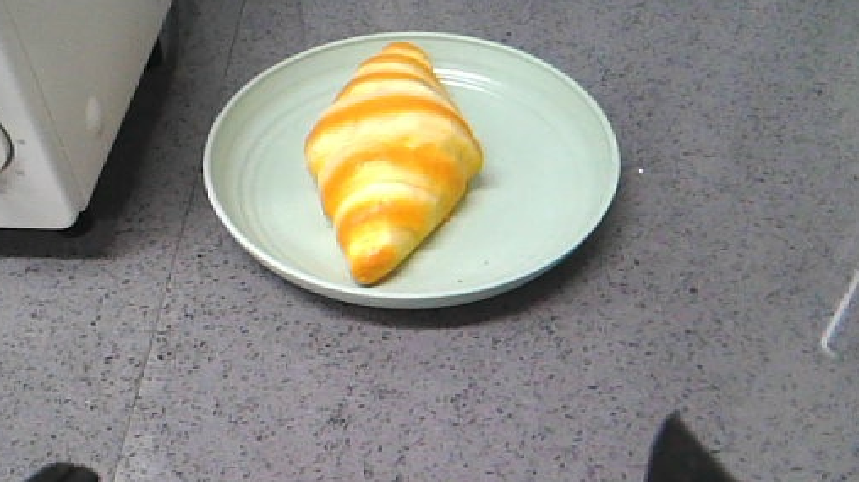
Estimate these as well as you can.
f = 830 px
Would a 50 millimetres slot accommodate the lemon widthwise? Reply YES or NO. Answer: can't see any lemon
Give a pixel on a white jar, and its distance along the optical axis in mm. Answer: no white jar in this image
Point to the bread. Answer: (391,159)
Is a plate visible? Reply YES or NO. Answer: YES
